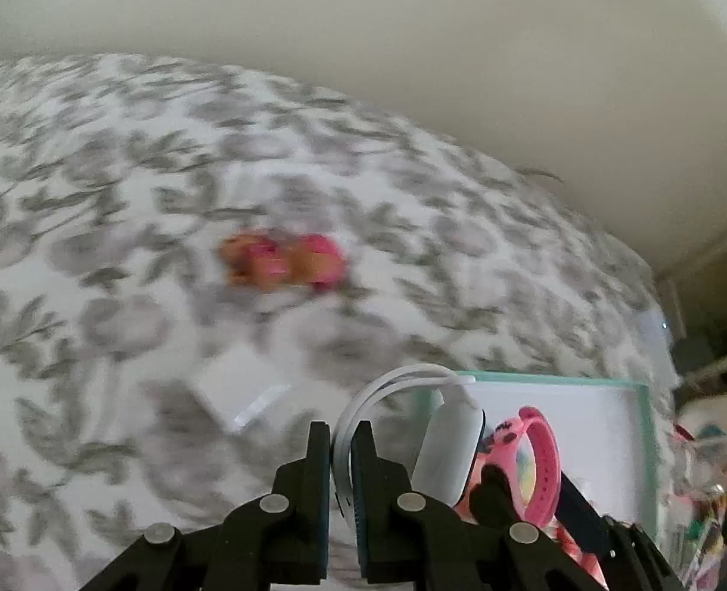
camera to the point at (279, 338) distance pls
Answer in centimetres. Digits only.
23.5
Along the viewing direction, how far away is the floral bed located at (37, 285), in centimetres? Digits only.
18.9
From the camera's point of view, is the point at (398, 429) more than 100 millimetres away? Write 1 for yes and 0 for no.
1
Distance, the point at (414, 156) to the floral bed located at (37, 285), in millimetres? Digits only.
369
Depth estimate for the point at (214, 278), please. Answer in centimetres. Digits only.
23.9
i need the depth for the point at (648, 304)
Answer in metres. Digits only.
0.442
